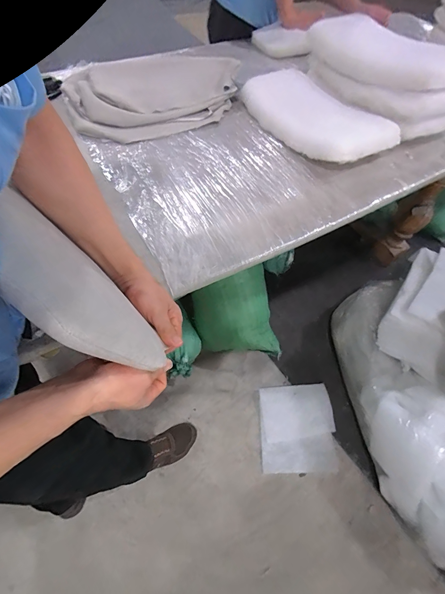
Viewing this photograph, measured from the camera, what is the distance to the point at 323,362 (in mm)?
1316

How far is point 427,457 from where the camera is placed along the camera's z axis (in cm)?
82.6

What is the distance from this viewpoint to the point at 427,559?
0.936 metres

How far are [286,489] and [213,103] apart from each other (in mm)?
1242

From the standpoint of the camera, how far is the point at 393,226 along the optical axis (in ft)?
4.993

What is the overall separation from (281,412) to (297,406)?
0.061m

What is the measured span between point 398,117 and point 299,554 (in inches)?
49.06

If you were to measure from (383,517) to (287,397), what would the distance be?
454 millimetres

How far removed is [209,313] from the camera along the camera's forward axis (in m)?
1.111

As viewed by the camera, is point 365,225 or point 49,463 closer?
point 49,463

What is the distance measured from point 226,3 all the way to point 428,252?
119.0cm

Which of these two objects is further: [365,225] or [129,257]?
[365,225]

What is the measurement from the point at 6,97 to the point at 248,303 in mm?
890

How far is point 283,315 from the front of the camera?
57.86 inches

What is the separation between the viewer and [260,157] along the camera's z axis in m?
0.792

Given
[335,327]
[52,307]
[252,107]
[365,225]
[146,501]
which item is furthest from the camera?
[365,225]

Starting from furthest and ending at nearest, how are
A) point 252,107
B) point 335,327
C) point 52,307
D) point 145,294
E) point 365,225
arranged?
point 365,225 > point 335,327 > point 252,107 > point 145,294 > point 52,307

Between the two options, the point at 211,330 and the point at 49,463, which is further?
the point at 211,330

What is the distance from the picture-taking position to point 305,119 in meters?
0.849

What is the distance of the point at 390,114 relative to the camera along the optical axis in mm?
757

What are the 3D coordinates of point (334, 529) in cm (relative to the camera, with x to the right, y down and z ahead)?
(35.2, 72.8, 97.5)

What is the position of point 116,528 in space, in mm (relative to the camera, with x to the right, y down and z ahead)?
(-331, 726, 975)

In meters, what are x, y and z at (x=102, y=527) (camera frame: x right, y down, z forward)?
(-0.376, 0.721, 0.976)
